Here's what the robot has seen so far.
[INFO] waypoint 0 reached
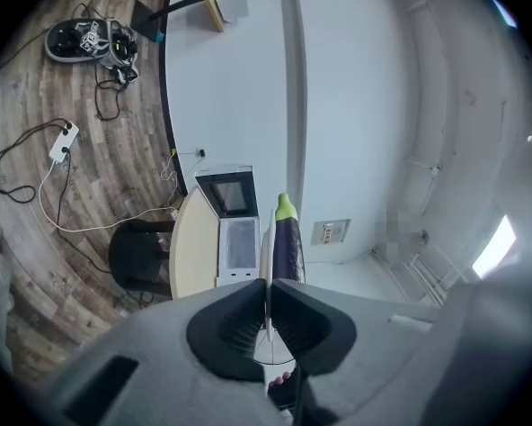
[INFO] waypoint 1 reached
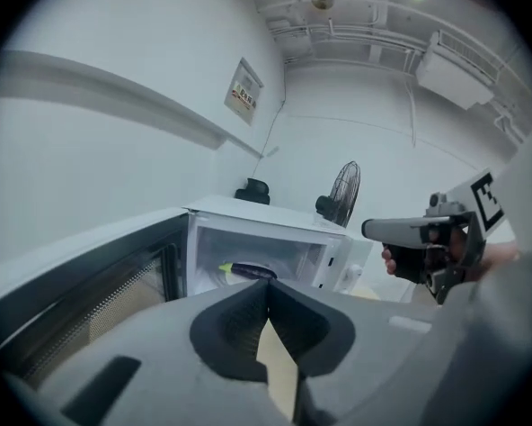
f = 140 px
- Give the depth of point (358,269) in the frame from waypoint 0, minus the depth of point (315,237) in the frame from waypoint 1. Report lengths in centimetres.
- 178.1 cm
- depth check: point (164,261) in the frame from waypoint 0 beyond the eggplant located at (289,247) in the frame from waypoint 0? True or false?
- true
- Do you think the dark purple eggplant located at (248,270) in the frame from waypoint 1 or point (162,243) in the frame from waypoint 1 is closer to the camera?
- point (162,243) in the frame from waypoint 1
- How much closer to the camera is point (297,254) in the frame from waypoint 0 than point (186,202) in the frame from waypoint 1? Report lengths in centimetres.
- 94.3 cm
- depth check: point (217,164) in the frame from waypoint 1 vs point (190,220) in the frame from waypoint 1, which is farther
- point (217,164) in the frame from waypoint 1
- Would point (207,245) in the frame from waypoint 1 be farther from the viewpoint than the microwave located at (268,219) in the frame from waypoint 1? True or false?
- true
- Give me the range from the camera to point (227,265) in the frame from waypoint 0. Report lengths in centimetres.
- 71.7 cm
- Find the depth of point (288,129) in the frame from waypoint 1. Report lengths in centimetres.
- 168.8 cm
